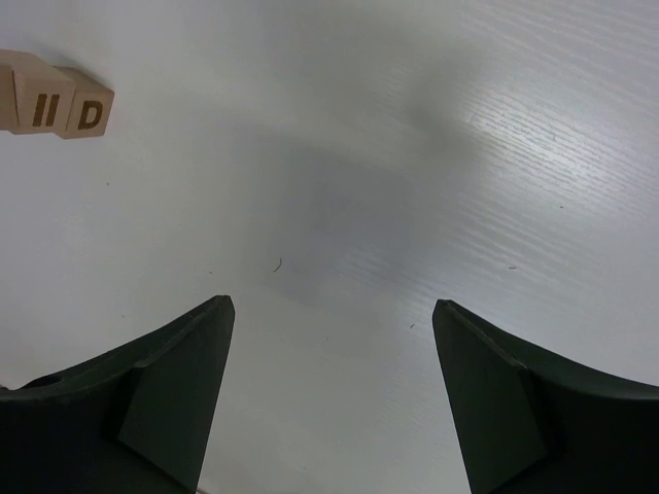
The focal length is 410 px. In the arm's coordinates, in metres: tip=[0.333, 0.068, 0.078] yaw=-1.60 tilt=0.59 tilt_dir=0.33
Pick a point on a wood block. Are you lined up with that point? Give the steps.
Wood block: at (93, 100)
Spot straight below the gripper: (368, 241)
Error right in the picture ≈ -0.159 m
Error up in the picture ≈ 0.080 m
Picture right, in the arm's axes = (cos(yaw), sin(yaw)) = (cos(-1.60), sin(-1.60)) = (-0.029, -1.000)
Picture up, in the arm's axes = (-sin(yaw), cos(yaw)) = (1.000, -0.029)
Move = error right × picture right + error up × picture up = -0.159 × (-0.029, -1.000) + 0.080 × (1.000, -0.029) = (0.085, 0.157) m
Goal = tip + move = (0.333, 0.068) + (0.085, 0.157) = (0.418, 0.225) m
Distance to move = √(0.085² + 0.157²) = 0.179 m
Lined up (within 0.02 m)? 0.179 ≥ 0.02, so no
